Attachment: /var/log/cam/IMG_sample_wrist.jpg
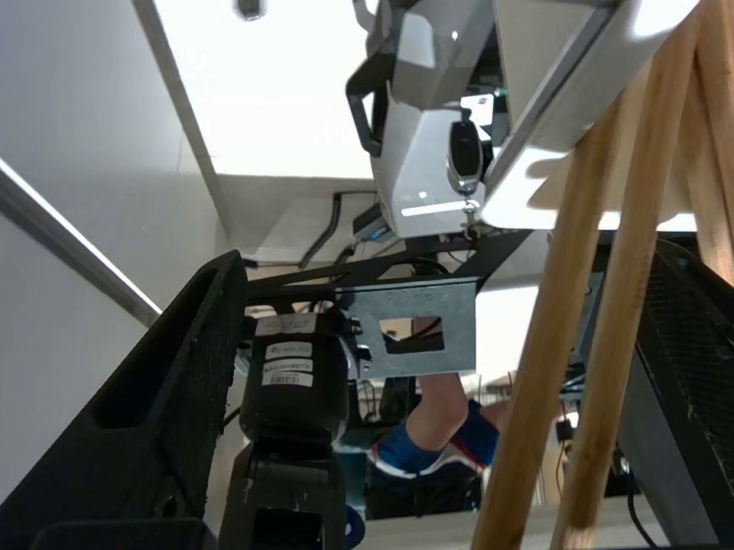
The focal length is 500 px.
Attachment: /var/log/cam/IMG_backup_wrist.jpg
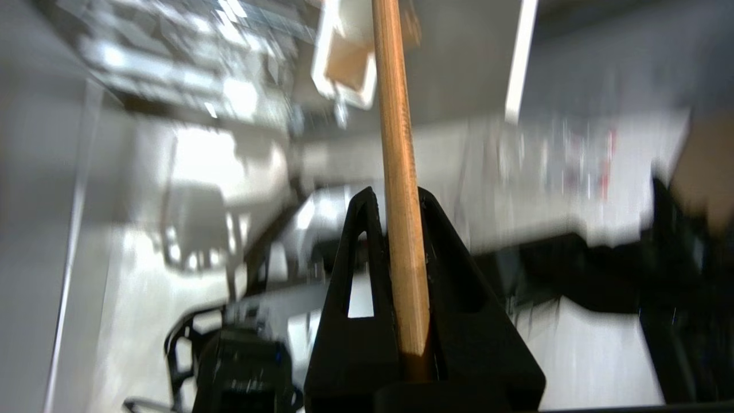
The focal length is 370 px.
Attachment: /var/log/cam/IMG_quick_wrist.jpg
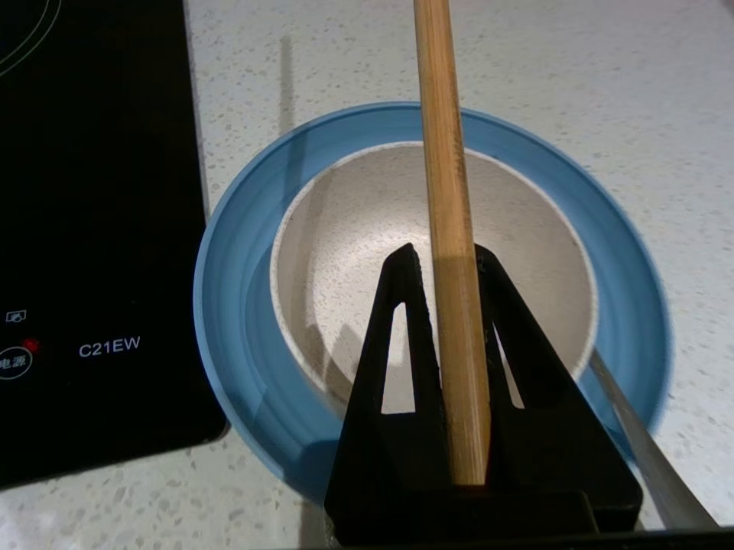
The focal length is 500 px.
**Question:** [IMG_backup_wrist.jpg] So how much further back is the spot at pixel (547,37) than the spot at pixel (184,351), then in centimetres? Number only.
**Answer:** 31.3

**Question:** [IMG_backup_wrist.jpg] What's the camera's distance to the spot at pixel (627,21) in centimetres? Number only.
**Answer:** 64.5

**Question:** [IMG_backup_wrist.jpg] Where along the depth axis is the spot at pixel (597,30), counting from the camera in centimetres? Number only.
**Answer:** 69.6

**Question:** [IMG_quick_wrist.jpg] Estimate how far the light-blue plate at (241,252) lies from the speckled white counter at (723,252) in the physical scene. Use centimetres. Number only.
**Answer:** 25.7

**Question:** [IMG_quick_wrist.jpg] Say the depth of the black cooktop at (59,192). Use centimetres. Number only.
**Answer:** 23.1

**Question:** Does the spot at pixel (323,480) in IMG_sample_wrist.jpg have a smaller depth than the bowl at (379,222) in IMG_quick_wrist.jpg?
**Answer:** nope

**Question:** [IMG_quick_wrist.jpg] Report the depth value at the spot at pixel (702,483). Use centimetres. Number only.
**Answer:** 20.0

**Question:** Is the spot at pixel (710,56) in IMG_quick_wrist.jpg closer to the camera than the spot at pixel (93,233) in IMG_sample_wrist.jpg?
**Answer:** yep

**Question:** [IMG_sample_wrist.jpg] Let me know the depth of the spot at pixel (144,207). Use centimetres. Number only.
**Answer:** 67.5

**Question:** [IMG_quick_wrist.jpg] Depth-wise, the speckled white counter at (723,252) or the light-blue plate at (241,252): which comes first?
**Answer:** light-blue plate

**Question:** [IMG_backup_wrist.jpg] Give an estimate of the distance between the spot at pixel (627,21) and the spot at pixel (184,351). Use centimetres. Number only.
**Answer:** 88.3

